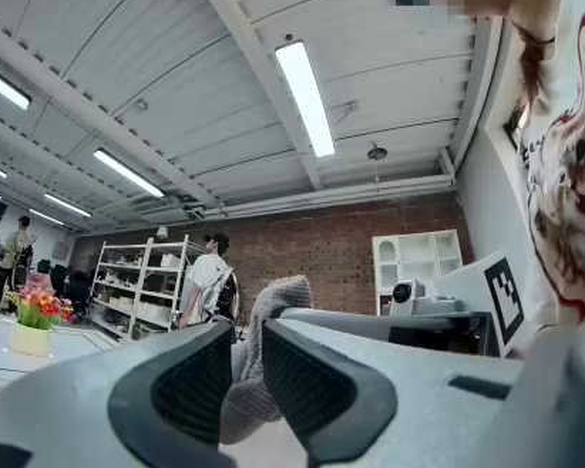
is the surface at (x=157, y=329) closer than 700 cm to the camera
yes

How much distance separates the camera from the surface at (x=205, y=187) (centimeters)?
361.3 cm

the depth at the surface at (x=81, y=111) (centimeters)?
149.8 cm

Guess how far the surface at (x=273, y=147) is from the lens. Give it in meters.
2.680 m

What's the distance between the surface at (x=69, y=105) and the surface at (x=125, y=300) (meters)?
3.486 m

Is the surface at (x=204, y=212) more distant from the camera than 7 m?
no

